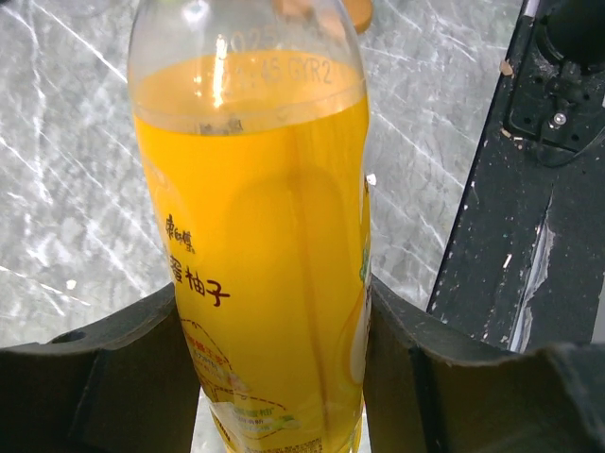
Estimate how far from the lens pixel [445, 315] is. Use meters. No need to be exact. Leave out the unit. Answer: 0.27
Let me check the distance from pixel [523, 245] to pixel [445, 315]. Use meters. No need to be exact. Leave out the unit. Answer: 0.08
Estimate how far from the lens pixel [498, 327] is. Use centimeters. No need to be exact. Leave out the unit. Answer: 27
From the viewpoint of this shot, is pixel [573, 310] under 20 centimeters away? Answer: no
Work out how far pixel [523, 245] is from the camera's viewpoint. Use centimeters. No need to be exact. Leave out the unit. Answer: 28
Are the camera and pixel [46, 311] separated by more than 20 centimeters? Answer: yes
